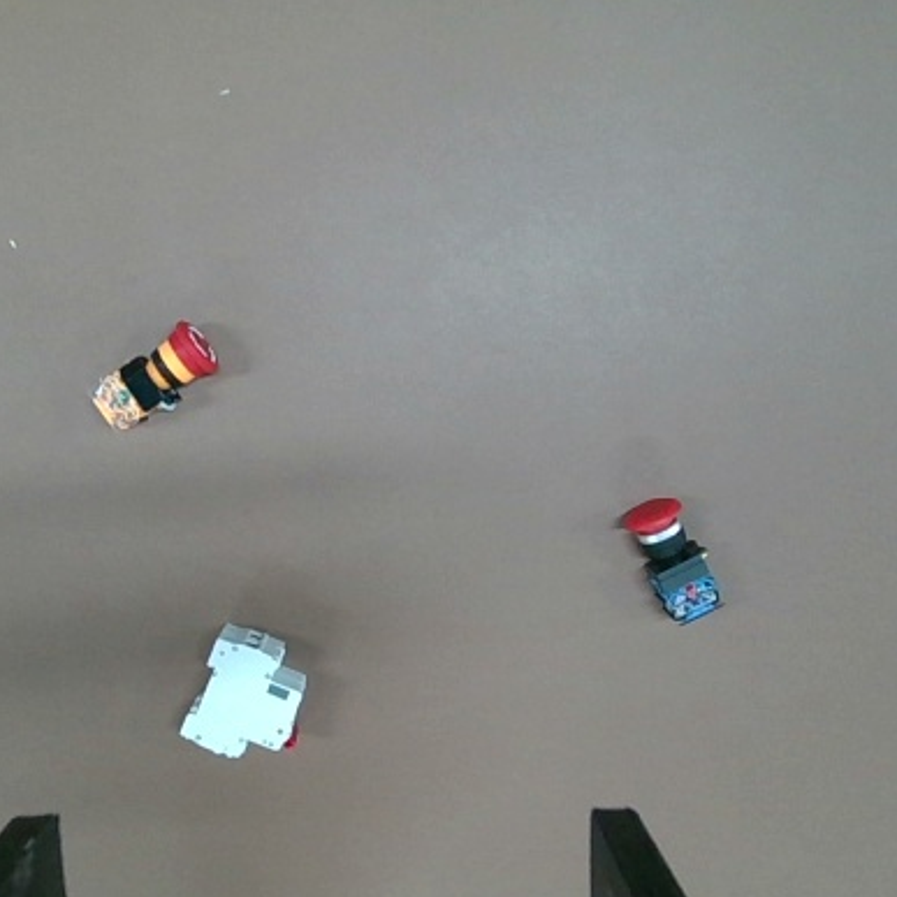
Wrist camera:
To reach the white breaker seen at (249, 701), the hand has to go left.
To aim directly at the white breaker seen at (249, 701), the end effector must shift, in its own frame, down.
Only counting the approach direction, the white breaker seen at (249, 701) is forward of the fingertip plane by 41.2 centimeters.
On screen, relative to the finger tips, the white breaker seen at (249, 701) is higher.
